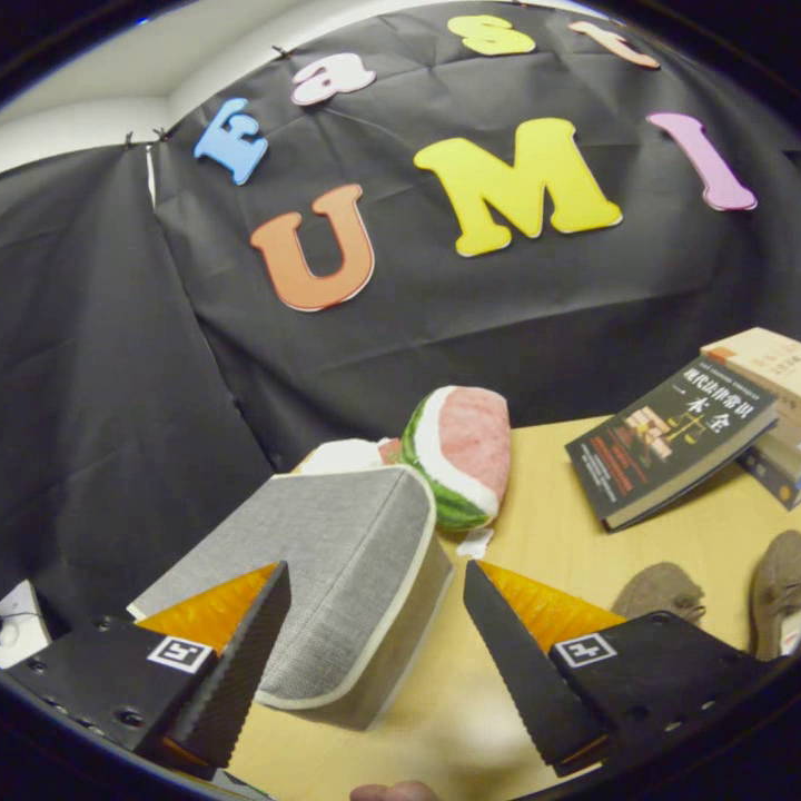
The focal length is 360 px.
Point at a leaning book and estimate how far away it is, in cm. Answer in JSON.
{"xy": [666, 439], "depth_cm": 34.2}
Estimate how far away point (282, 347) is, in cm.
89.5
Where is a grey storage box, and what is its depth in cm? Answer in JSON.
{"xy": [333, 579], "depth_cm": 21.9}
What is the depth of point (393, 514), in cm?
28.9
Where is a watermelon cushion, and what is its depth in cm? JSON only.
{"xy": [461, 451], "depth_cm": 43.8}
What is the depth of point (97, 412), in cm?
70.5
